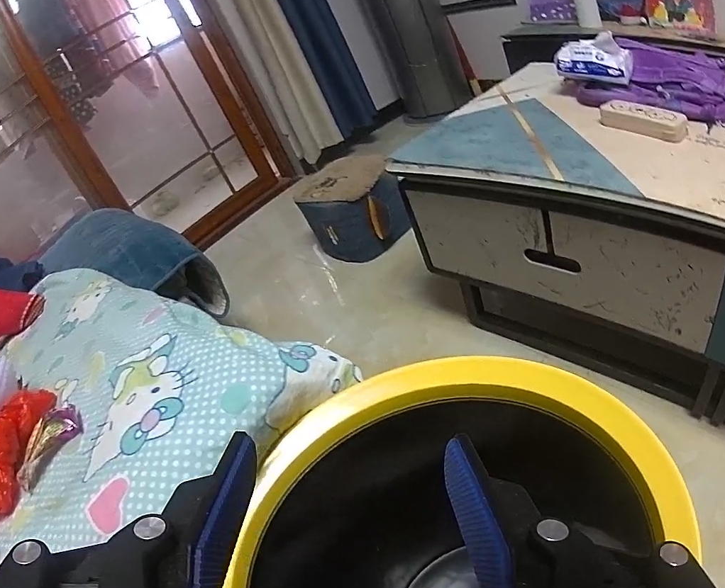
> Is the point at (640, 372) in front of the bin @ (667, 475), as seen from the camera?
no
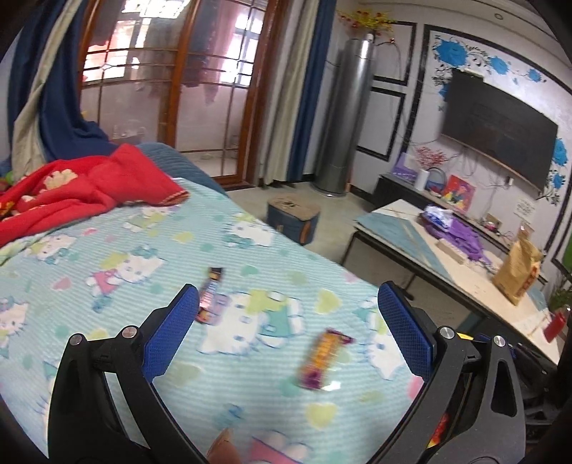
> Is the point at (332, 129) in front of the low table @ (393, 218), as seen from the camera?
no
